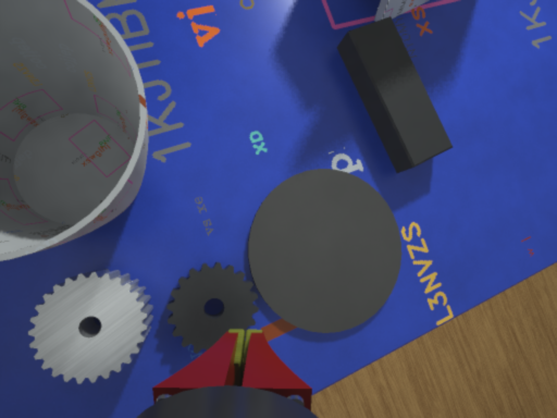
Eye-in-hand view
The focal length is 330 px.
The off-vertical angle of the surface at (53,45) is 9 deg.
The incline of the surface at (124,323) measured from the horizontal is 0 deg.
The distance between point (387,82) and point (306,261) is 12 cm.
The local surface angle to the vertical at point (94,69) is 10 deg.
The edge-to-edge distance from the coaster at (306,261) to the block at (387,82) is 2 cm.
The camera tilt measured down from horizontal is 75 deg.
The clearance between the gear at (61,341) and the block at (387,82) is 17 cm.
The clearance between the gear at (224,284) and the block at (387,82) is 12 cm.
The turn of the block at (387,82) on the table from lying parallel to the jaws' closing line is 63 deg.
